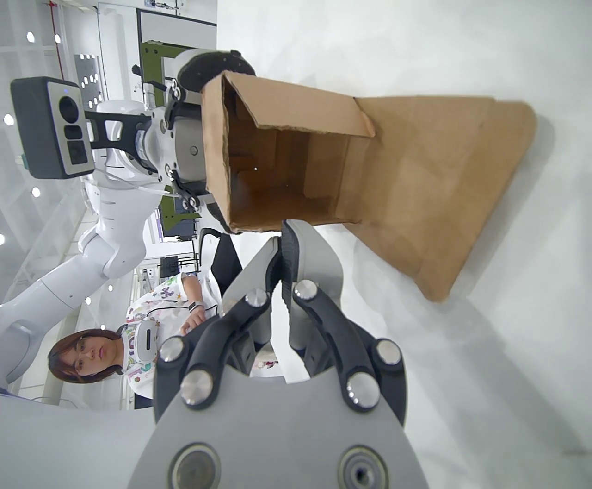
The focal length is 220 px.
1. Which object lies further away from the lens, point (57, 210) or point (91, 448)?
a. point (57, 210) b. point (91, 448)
a.
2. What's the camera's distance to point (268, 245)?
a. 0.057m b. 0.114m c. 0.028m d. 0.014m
b.
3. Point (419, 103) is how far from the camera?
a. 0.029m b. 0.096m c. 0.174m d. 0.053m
b.
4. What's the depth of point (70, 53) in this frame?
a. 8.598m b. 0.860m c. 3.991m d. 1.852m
c.
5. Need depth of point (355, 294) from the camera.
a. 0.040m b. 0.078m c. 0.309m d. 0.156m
d.
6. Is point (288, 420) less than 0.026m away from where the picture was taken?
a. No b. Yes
a.
